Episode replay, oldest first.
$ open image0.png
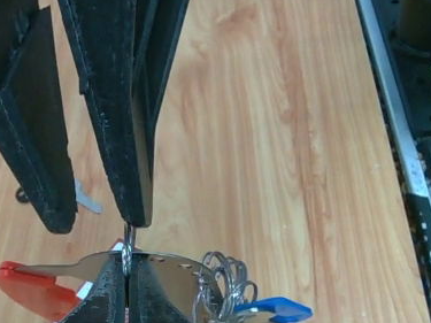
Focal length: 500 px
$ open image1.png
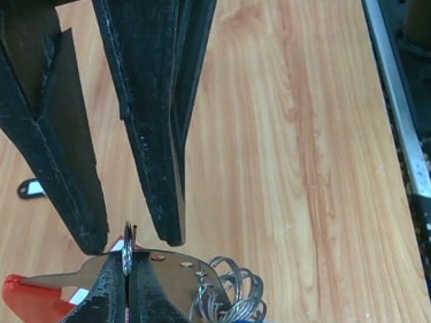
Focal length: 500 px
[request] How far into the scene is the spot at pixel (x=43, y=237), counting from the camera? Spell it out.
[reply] Forty centimetres.
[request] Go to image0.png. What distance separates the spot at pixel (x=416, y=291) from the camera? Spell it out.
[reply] Thirty-five centimetres.
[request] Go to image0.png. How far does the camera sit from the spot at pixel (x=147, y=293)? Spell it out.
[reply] Eleven centimetres.
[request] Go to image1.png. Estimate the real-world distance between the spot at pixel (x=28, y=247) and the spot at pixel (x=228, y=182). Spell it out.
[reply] Eighteen centimetres.
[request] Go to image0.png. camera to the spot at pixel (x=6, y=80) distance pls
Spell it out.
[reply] Eleven centimetres.
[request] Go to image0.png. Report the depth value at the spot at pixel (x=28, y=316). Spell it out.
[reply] Thirty-seven centimetres.
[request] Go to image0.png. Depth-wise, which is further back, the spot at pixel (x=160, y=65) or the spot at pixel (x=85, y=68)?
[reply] The spot at pixel (x=160, y=65).
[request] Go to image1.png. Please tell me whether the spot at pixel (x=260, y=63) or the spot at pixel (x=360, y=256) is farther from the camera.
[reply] The spot at pixel (x=260, y=63).
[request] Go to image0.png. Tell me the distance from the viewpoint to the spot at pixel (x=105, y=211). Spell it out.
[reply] Forty-two centimetres.
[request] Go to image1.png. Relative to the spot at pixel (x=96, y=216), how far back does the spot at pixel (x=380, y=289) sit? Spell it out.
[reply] Twenty-two centimetres.
